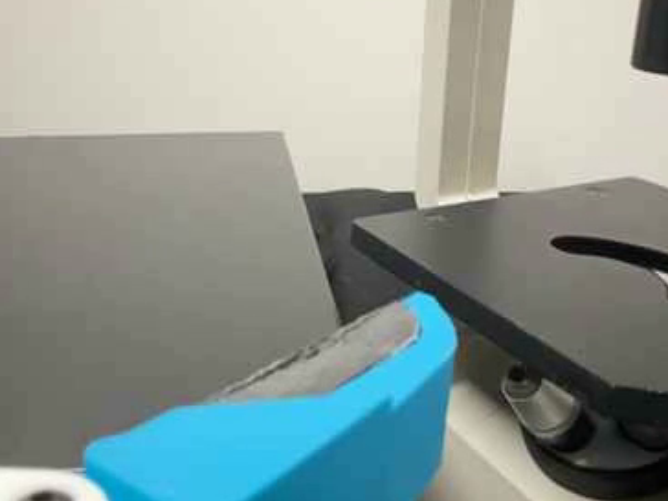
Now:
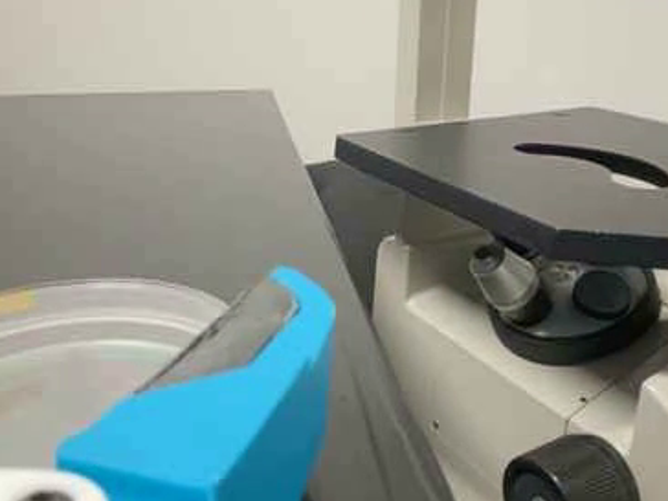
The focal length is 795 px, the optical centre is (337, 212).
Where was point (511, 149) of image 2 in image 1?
[547, 246]
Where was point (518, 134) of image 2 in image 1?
[554, 221]
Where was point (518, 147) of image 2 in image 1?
[555, 243]
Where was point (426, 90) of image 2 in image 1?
[451, 164]
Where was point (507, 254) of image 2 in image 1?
[546, 384]
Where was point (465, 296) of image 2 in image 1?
[494, 400]
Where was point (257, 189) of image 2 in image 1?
[264, 279]
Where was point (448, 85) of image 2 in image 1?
[474, 154]
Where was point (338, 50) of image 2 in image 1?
[353, 76]
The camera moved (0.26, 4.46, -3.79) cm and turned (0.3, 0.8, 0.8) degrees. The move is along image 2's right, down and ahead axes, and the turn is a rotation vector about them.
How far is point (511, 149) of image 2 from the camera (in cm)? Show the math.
Same point in image 1: (547, 246)
Lens distortion: small
Corrected for the turn = (547, 246) rotated by (-0.3, -0.8, -0.8) degrees = (536, 247)
Disparity in y = 247 − 149 = 98 px
Pixels from centre = 247 − 212 = 35 px
Depth = (focal length × move down − pixels from centre × move ahead) / disparity = (795 × 4.46 − 35 × (-3.79)) / 98 = (3545.7 − (-132.65)) / 98 = 3678.35 / 98 = 37.5 cm
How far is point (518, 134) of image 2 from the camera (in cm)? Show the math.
Same point in image 1: (554, 221)
Lens distortion: small
Corrected for the turn = (554, 221) rotated by (-0.3, -0.8, -0.8) degrees = (542, 222)
Disparity in y = 222 − 134 = 88 px
Pixels from centre = 222 − 212 = 10 px
Depth = (focal length × move down − pixels from centre × move ahead) / disparity = (795 × 4.46 − 10 × (-3.79)) / 88 = (3545.7 − (-37.9)) / 88 = 3583.6 / 88 = 40.7 cm
